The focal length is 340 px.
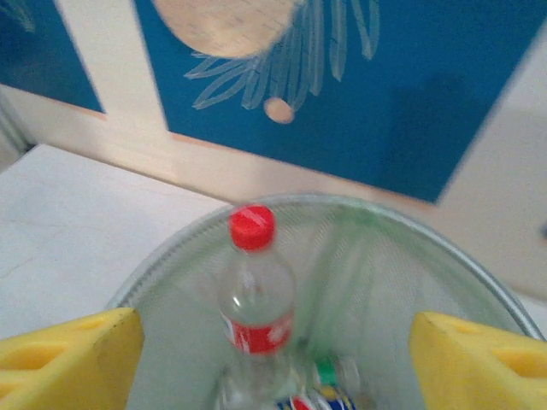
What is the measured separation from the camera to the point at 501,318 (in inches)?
7.99

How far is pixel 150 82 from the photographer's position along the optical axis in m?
0.475

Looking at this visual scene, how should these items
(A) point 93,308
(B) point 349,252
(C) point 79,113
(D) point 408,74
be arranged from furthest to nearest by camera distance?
1. (C) point 79,113
2. (A) point 93,308
3. (D) point 408,74
4. (B) point 349,252

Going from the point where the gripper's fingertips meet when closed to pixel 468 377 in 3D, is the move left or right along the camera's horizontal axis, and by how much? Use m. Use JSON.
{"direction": "right", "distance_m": 0.039}

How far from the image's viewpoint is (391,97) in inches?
14.21

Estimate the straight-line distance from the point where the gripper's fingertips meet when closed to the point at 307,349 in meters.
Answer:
0.340

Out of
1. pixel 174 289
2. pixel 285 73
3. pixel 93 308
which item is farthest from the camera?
pixel 93 308

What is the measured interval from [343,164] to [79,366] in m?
0.421

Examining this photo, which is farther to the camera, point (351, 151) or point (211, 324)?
point (351, 151)

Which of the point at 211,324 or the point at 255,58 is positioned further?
the point at 255,58

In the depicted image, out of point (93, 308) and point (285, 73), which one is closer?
point (285, 73)

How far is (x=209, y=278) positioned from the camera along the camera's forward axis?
0.269m

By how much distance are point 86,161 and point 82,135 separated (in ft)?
0.186

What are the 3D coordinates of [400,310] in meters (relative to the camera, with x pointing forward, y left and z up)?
(0.280, -0.108, -0.088)

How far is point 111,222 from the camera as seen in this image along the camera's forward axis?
0.580 meters

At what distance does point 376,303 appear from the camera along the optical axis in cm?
29.6

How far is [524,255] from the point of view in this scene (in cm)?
45.1

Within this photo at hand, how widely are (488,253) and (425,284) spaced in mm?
294

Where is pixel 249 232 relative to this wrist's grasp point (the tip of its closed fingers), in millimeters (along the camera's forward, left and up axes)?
(115, 15, 16)

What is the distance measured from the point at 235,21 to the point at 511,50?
26.6cm

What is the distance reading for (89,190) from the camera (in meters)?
0.625

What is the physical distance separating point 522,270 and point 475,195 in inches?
6.32

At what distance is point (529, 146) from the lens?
343 millimetres

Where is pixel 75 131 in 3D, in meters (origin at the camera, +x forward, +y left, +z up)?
(0.641, 0.378, 0.141)

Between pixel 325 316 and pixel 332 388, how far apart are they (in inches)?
2.75

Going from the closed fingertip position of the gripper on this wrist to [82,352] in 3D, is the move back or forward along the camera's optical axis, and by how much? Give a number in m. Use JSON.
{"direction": "back", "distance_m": 0.027}

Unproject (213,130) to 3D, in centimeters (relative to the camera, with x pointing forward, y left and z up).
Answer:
(49.9, 8.7, 11.1)
